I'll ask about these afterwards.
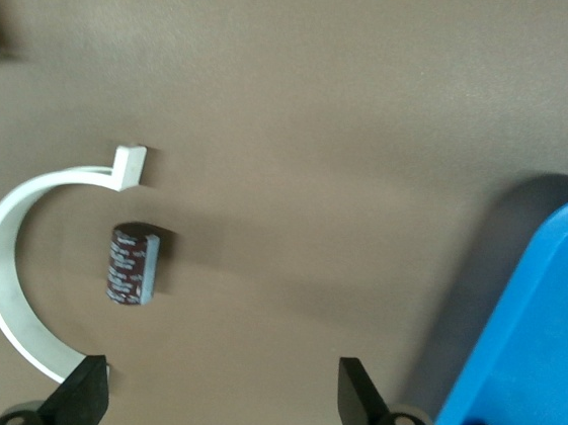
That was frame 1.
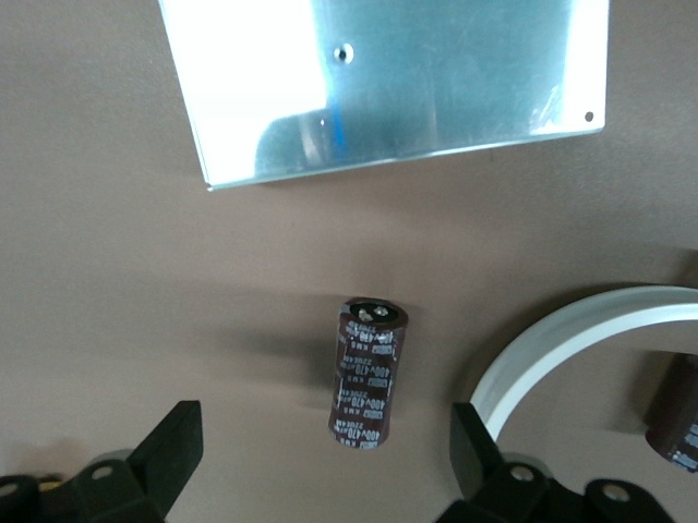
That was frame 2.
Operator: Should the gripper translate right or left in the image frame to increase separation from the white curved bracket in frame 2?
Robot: left
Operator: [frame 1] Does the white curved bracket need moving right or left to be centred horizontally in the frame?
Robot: right
